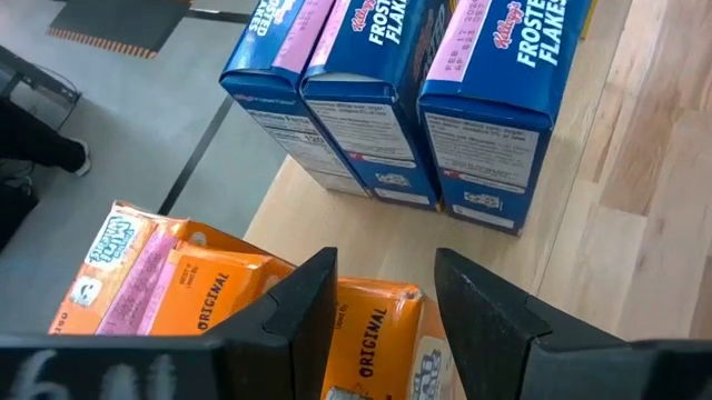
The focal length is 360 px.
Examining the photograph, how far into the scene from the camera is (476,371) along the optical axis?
0.078 meters

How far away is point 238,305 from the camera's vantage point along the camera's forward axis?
4.35 inches

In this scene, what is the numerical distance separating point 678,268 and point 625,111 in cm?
15.8

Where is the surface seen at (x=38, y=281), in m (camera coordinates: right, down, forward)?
(-1.657, 0.410, 1.846)

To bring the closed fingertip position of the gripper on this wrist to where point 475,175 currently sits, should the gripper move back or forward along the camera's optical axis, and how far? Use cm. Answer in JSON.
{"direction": "forward", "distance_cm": 4.3}

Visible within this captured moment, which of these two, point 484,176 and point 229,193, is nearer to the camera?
point 484,176

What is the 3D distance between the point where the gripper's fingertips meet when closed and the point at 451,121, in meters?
0.053

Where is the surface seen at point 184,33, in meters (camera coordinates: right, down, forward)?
(-1.082, -1.051, 2.220)

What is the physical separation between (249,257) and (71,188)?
2.498 meters

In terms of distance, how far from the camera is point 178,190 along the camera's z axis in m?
1.740

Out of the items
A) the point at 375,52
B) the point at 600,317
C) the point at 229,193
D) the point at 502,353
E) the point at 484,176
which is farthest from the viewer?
the point at 229,193

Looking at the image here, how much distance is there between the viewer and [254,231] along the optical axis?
0.872 ft

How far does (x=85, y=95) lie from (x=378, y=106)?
2939 millimetres

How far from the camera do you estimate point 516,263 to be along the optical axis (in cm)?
20.2

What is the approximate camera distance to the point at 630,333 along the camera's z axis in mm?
291

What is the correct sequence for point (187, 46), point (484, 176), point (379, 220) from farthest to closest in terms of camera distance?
point (187, 46) > point (379, 220) > point (484, 176)

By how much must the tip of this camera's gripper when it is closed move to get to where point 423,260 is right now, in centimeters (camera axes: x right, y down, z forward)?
(2.9, 1.6, 11.0)

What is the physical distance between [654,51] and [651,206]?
0.568 feet

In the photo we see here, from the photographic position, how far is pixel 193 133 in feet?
6.080

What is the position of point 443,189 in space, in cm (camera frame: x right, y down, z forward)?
(4.3, -0.7, 18.2)

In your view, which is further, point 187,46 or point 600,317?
point 187,46

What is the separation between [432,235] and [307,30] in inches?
5.36

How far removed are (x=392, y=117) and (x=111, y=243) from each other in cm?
11.8

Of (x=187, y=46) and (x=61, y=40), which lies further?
(x=61, y=40)

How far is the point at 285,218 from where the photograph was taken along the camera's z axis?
0.859 ft

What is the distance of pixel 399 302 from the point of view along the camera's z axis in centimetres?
10.0

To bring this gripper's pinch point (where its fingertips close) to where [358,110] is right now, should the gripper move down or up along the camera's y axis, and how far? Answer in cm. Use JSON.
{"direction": "up", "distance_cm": 5.4}
